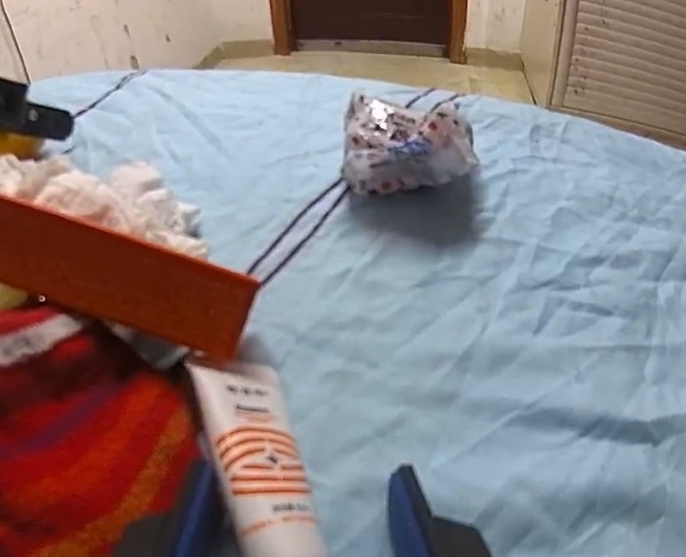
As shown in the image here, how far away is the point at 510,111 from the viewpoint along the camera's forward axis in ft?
0.89

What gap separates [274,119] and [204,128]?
3.8 centimetres

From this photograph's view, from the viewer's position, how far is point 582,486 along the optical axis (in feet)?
0.40

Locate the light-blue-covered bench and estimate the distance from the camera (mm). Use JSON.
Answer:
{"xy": [549, 346], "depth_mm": 158}

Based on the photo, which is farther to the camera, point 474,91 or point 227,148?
point 474,91

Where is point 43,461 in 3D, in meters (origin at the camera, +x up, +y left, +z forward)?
(-0.038, 0.065, 0.096)

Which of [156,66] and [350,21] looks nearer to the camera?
[156,66]

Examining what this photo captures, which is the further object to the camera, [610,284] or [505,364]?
[610,284]

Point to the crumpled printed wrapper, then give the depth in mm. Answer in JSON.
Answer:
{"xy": [408, 145], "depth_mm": 197}

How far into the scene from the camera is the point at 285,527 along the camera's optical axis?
0.10 meters

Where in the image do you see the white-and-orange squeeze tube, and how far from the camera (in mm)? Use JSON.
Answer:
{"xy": [263, 471], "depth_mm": 110}

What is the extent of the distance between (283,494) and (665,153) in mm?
268

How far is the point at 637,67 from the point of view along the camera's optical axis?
5.251 ft

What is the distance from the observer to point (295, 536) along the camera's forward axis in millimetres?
98

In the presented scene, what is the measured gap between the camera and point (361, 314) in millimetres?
170

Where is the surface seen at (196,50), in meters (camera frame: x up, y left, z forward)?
(1.069, 0.645, 2.208)

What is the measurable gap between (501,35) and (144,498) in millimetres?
2569

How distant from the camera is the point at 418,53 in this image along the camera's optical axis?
7.772ft

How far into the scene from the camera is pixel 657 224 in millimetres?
203

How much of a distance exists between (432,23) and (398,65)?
28.8 centimetres
